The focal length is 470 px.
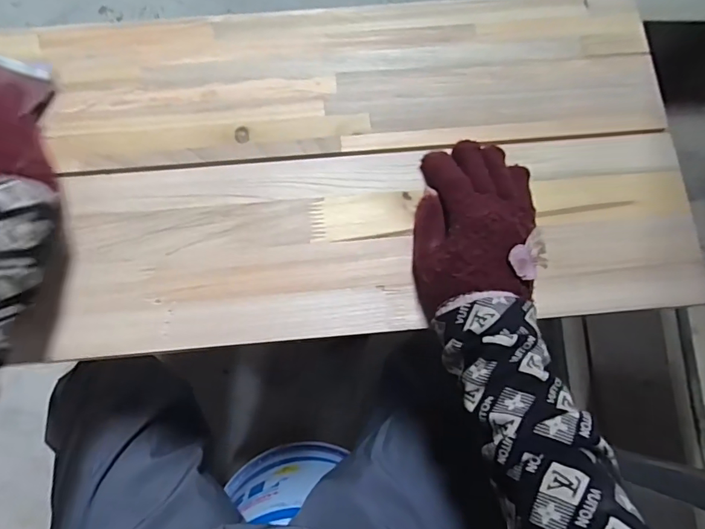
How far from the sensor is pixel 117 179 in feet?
1.323

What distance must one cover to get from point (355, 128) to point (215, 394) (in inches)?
21.91

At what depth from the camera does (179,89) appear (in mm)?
424

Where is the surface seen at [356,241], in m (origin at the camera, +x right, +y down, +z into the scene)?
(0.003, -0.020, 0.407)

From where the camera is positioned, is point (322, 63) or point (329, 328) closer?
point (329, 328)

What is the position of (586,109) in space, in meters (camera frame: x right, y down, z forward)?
(0.215, -0.143, 0.444)

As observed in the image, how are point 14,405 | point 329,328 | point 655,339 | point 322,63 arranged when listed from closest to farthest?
point 329,328 < point 322,63 < point 655,339 < point 14,405

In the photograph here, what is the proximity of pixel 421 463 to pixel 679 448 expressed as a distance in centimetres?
30.0

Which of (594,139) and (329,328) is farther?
(594,139)

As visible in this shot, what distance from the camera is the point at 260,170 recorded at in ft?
1.347

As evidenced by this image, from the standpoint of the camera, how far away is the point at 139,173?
1.336 ft

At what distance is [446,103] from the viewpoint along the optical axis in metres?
0.437

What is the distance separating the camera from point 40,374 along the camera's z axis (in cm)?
80.3

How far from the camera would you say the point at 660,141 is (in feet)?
1.442

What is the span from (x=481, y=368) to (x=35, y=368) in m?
0.802

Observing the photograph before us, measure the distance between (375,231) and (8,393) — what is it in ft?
2.450

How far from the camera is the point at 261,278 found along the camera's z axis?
391mm

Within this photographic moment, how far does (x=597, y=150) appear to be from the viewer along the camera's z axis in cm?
43.7

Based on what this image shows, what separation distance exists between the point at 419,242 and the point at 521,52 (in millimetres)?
219

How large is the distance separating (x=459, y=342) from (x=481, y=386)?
33 mm

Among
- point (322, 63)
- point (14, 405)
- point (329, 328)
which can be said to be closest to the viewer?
point (329, 328)

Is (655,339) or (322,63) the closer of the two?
(322,63)

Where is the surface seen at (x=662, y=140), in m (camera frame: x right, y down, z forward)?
(0.279, -0.112, 0.440)
